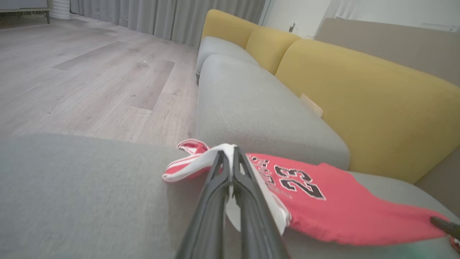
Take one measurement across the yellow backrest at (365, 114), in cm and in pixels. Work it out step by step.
Real size ~ 47.7 cm
Endpoints: (350, 164), (383, 60)
Size in the image = sqrt((383 - 350)**2 + (164 - 60)**2) = 109 px
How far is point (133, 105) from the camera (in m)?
1.072
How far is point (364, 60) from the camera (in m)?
0.789
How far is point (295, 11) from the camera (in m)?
1.990
